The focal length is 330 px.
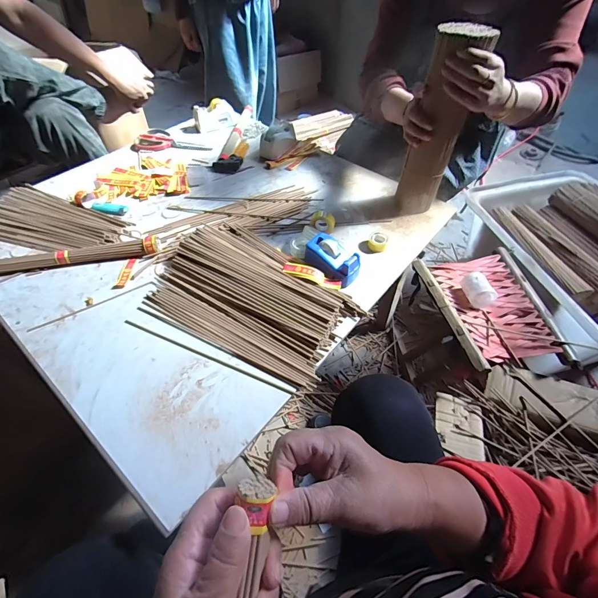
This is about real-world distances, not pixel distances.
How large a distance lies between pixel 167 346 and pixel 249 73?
1113 mm

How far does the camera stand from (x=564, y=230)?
2.851 ft

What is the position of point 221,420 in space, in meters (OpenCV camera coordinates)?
(-0.105, 0.165, 0.448)

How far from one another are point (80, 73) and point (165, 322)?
3.696 ft

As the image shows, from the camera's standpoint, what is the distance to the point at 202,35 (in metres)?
1.118

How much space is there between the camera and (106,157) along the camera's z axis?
85.2 centimetres

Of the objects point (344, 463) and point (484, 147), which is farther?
point (484, 147)

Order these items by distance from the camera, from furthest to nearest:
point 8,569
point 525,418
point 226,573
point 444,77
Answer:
1. point 8,569
2. point 525,418
3. point 444,77
4. point 226,573

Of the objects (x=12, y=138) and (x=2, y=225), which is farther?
(x=12, y=138)

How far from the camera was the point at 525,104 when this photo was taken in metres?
0.630

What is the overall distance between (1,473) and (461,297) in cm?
112.0

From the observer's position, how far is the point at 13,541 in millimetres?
736

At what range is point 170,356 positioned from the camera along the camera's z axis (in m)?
0.506

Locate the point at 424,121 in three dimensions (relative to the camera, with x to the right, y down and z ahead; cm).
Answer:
(22.5, -31.8, 59.3)

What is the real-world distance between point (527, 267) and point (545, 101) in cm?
35.7

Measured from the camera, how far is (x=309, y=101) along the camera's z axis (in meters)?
1.954

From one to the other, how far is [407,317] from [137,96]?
1.140m

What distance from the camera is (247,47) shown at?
114.5cm

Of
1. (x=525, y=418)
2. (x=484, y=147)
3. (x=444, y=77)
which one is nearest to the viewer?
(x=444, y=77)

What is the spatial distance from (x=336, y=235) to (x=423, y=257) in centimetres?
66.1

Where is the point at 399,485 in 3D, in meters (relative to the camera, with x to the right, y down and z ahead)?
(0.071, 0.132, 0.233)

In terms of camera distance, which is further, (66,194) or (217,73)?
(217,73)

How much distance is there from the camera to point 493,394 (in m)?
0.662
